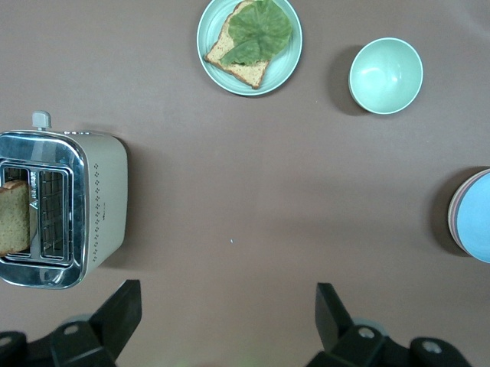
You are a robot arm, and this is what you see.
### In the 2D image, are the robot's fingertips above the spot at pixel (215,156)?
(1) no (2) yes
(1)

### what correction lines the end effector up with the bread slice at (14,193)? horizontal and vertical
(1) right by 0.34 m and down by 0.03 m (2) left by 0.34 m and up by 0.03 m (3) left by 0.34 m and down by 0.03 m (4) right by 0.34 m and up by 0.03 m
(2)

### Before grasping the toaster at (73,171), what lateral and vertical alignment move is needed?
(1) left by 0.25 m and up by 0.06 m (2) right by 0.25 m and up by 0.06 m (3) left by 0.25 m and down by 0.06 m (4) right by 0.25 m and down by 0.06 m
(1)

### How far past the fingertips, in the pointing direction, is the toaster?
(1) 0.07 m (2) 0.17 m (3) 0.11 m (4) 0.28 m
(4)

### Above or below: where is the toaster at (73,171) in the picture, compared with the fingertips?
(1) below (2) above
(2)

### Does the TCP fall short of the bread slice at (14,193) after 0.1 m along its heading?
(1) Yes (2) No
(1)

